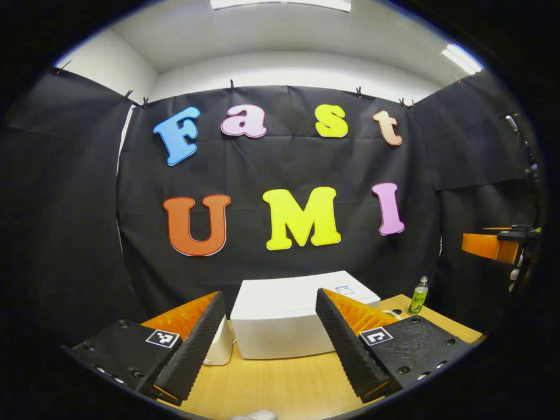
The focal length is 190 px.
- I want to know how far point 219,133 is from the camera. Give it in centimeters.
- Roughly 79.6 cm from the viewpoint.
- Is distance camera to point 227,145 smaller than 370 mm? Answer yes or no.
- No.
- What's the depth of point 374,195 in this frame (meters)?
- It's about 0.840 m away.
